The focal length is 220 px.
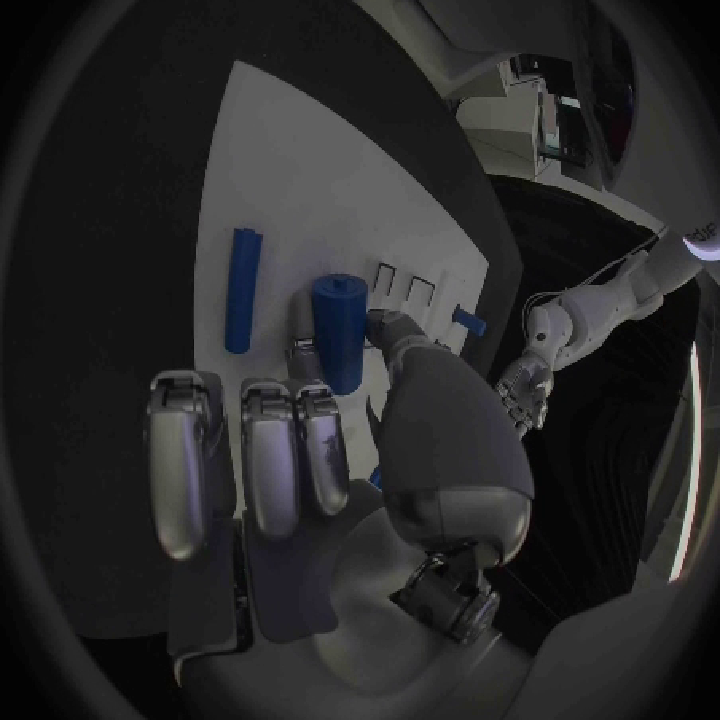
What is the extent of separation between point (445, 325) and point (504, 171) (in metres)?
1.410

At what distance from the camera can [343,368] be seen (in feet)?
0.419

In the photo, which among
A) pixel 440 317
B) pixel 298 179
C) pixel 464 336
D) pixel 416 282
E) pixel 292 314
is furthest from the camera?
pixel 464 336

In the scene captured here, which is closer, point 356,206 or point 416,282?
point 356,206

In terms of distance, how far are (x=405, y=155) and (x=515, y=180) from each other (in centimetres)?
143.6

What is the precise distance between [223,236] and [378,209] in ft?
0.347

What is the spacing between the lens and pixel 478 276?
0.298 m

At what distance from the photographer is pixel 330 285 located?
0.117 meters

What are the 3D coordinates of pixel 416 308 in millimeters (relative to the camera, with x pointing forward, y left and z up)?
(215, -59, 43)

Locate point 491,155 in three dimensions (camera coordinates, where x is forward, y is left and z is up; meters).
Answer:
(0.944, -0.821, 1.004)

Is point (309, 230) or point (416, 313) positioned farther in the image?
point (416, 313)

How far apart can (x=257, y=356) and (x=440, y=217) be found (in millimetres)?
196

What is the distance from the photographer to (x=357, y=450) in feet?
0.803

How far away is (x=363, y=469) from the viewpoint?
0.922ft

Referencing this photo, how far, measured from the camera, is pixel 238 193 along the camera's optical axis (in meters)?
0.083

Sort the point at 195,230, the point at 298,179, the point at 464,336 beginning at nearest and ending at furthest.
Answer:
the point at 195,230 → the point at 298,179 → the point at 464,336

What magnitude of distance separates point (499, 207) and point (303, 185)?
1.142 ft

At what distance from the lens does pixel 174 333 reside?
87 millimetres

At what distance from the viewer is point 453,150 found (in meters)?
0.169

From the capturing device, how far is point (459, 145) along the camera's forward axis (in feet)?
0.566

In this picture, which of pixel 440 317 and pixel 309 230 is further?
pixel 440 317

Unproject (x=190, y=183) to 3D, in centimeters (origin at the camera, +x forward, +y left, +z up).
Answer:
(6.7, 7.8, 6.6)

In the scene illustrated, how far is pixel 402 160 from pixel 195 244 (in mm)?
151
